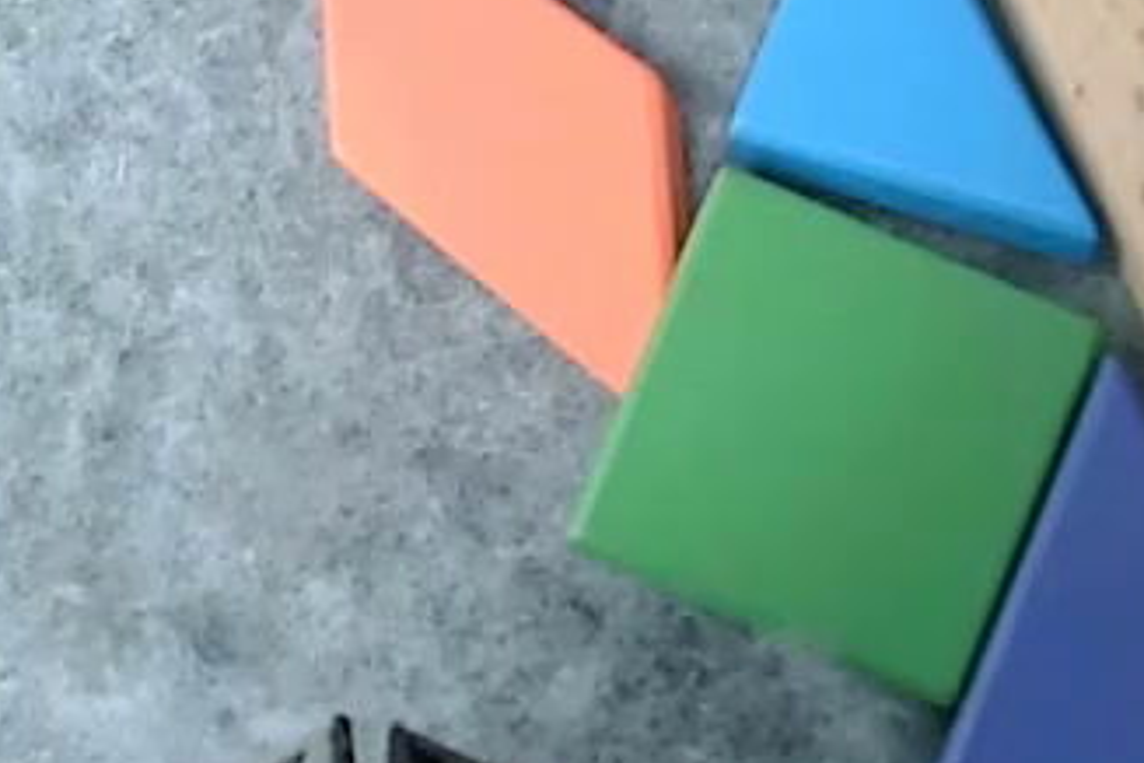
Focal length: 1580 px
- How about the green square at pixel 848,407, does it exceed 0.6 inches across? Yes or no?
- yes
